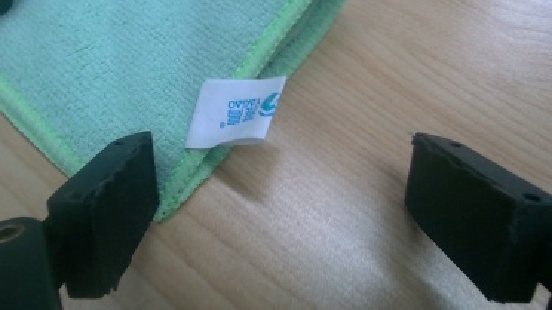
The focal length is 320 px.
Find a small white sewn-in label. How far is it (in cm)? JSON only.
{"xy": [236, 101], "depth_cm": 8.9}
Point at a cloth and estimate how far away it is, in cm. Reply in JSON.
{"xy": [123, 27], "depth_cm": 10.6}
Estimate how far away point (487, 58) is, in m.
0.125
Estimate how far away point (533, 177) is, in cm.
10.3
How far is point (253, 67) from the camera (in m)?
0.092
